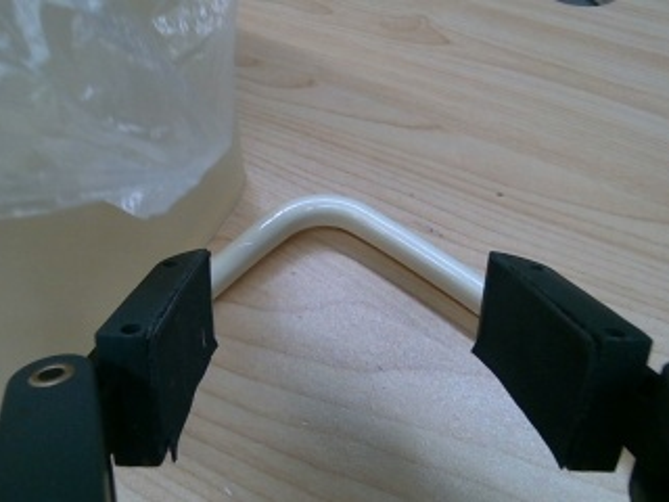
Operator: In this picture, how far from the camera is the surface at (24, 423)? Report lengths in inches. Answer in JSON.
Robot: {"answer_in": 2.1}
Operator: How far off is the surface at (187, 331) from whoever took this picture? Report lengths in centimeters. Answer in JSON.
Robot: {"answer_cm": 8.2}
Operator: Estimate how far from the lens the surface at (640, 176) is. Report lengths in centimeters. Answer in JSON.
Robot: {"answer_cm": 19.6}
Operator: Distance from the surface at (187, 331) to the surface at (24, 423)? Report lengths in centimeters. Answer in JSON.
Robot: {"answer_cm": 3.1}
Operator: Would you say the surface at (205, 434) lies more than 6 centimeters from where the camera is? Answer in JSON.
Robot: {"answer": true}
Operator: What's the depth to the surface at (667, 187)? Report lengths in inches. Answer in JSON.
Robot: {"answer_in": 7.6}
